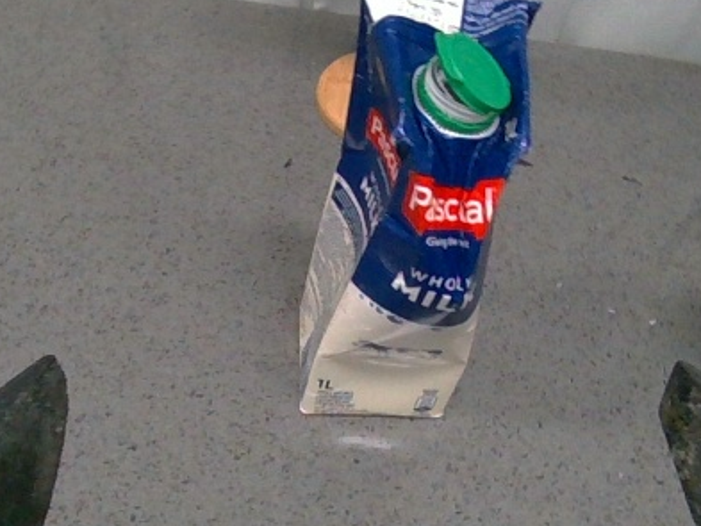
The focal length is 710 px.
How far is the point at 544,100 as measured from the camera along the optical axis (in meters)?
0.602

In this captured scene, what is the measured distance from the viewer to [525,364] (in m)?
0.408

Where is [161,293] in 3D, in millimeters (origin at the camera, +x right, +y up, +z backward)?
(-108, -17, -399)

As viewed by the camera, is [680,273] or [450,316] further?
[680,273]

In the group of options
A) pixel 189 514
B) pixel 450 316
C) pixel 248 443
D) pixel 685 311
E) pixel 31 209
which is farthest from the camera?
pixel 685 311

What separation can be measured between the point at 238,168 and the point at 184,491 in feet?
0.765

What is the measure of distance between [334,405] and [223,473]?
0.063 meters

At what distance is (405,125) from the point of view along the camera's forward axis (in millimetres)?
233

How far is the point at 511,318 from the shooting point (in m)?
0.430

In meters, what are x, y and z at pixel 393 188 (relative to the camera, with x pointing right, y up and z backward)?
(0.015, 0.026, -0.252)

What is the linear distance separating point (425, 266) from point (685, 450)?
0.158 metres

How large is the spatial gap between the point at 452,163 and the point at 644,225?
1.040 feet

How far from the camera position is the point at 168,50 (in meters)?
0.571

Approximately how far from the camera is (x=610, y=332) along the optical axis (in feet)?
1.428

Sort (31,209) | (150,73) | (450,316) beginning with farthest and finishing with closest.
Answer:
(150,73)
(31,209)
(450,316)

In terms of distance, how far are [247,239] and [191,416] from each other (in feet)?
0.416

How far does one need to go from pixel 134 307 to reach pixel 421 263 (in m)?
0.200

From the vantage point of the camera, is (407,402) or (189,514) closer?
(189,514)

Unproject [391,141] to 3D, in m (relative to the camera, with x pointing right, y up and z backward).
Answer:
(0.014, 0.042, -0.247)

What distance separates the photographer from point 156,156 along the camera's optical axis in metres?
0.480

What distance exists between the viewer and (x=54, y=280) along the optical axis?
39.2 cm

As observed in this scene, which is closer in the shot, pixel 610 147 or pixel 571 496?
pixel 571 496

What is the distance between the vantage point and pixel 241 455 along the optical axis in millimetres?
342
